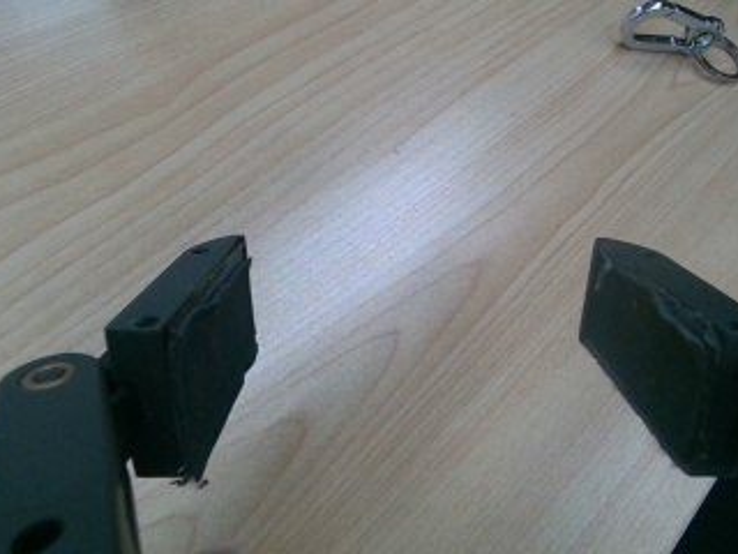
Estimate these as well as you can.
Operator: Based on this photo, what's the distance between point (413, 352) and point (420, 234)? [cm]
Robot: 4.3
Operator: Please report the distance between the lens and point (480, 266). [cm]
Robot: 17.4
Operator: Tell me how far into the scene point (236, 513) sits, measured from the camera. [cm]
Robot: 13.6
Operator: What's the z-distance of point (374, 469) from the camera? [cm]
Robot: 14.3
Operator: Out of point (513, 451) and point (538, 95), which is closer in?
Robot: point (513, 451)
